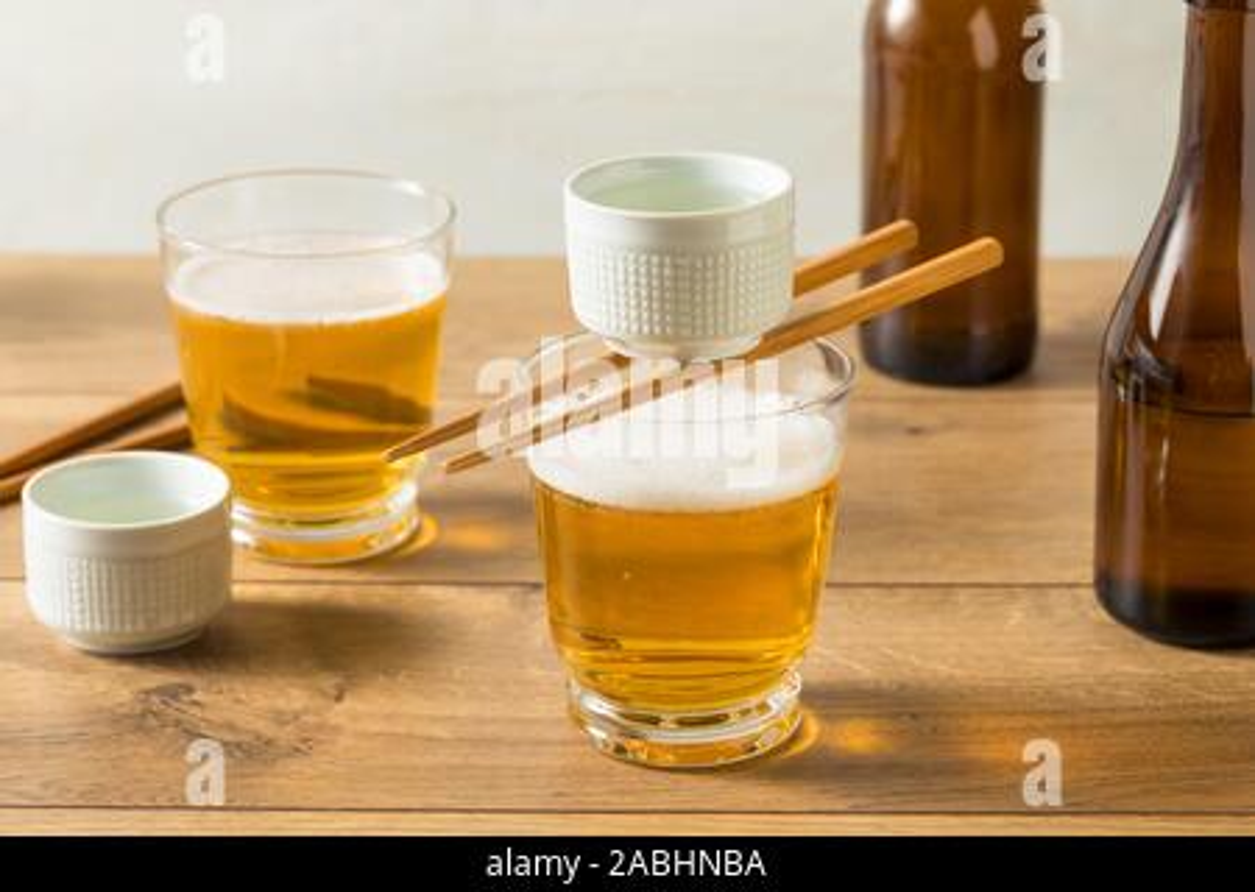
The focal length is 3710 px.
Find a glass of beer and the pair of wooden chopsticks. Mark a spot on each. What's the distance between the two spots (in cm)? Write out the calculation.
Glass of beer: pixel (695, 558), depth ~ 98.2 cm
Pair of wooden chopsticks: pixel (768, 347), depth ~ 100.8 cm
Gap across the image ~ 6.0 cm
Depth gap = 100.8 - 98.2 = 2.6 cm
Total distance = sqrt(gap across the image**2 + depth gap**2) = sqrt(6.0**2 + 2.6**2) = 6.5 cm
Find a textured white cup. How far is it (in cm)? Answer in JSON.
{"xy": [681, 252], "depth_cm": 95.7}
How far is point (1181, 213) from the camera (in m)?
1.081
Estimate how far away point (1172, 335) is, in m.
1.074
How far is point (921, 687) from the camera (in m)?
1.064
